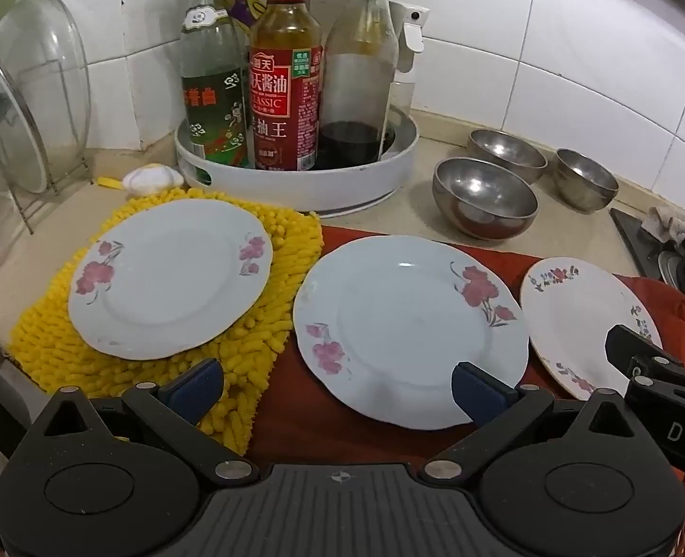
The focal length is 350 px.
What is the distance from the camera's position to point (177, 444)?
6.4 centimetres

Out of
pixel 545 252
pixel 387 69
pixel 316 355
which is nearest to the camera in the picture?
pixel 316 355

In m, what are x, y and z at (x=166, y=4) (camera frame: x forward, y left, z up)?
(0.300, 0.218, 0.341)

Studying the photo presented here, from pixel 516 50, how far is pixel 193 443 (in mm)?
594

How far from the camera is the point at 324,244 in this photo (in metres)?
0.322

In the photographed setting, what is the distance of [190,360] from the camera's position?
0.215 m

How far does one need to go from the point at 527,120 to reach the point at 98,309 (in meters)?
0.622

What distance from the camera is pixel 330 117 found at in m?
0.312

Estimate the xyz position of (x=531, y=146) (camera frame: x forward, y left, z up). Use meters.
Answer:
(0.446, -0.280, 0.196)

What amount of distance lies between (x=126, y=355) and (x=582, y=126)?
26.44 inches

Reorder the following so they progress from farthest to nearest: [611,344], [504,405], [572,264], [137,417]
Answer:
[572,264] → [611,344] → [504,405] → [137,417]

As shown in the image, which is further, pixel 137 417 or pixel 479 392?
pixel 479 392

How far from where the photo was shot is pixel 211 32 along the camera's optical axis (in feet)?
0.824

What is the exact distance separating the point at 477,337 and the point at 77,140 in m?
0.507

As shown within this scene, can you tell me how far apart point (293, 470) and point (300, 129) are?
11.93 inches

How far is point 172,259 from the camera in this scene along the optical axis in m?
0.278

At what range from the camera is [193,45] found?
256mm

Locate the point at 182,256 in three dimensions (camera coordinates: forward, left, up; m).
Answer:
(0.280, 0.136, 0.019)

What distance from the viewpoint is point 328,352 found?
0.755ft

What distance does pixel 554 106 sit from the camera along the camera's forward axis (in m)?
0.449

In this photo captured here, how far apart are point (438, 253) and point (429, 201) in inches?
4.54

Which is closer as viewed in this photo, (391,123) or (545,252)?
(545,252)

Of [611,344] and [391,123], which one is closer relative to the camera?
[611,344]
